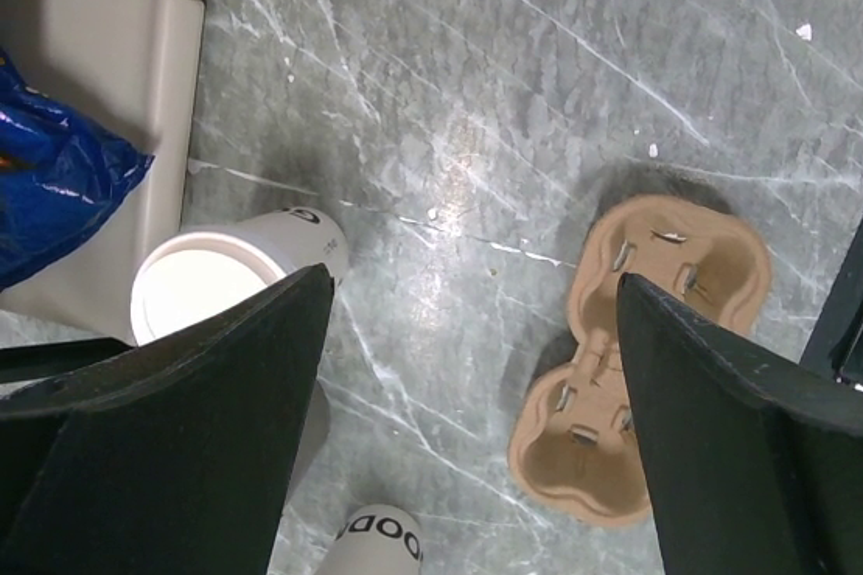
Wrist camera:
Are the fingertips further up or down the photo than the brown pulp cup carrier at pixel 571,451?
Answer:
up
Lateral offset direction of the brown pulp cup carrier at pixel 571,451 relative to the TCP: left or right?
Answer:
right
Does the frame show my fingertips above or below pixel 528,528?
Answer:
above
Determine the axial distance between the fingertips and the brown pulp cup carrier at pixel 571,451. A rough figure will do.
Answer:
5 cm
